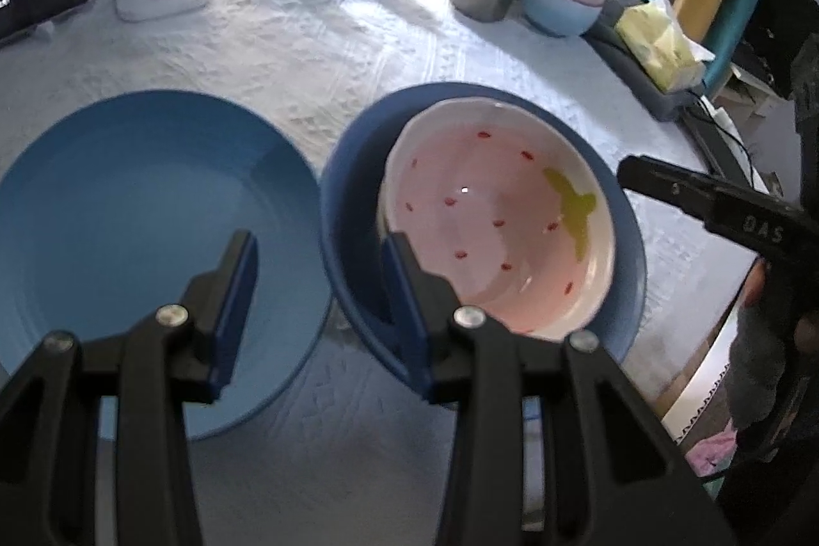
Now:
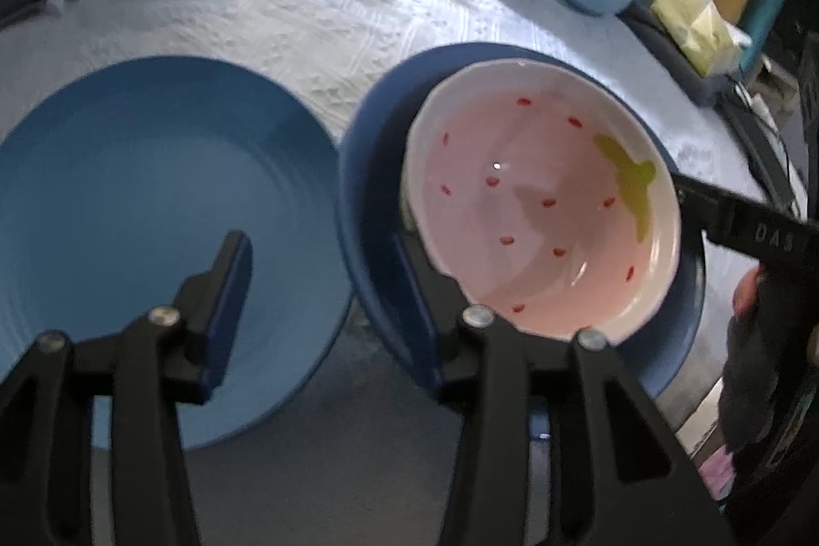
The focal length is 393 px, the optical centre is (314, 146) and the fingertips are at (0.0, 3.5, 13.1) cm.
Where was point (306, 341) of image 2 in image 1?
[292, 341]
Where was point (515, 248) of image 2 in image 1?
[467, 262]
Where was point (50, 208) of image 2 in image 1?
[53, 229]
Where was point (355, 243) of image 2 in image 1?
[335, 255]
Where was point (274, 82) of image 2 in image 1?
[256, 113]
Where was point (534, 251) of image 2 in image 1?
[485, 264]
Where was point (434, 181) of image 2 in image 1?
[399, 203]
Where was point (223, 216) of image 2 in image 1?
[213, 235]
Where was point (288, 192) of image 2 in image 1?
[272, 213]
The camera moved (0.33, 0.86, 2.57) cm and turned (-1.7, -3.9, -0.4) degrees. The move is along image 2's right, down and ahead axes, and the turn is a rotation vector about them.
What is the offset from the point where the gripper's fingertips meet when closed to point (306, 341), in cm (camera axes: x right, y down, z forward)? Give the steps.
Match in image 1: (292, 341)
Lens distortion: too large to triangulate
Estimated depth ≈ 13.0 cm
Right of the camera ≈ -0.3 cm
Down from the camera ≈ 7.1 cm
Offset = (right, down, depth) - fingertips = (-0.3, 7.1, 13.0) - (0.0, 3.5, 13.1) = (-0.3, 3.6, -0.1) cm
Between the fingers? no
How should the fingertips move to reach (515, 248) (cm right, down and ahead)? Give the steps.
Match in image 1: (467, 262)
Lens distortion: too large to triangulate
Estimated depth ≈ 15.2 cm
Right of the camera ≈ 8.8 cm
Down from the camera ≈ 4.5 cm
Offset = (right, down, depth) - fingertips = (8.8, 4.5, 15.2) - (0.0, 3.5, 13.1) = (8.8, 1.0, 2.1) cm
Between the fingers? no
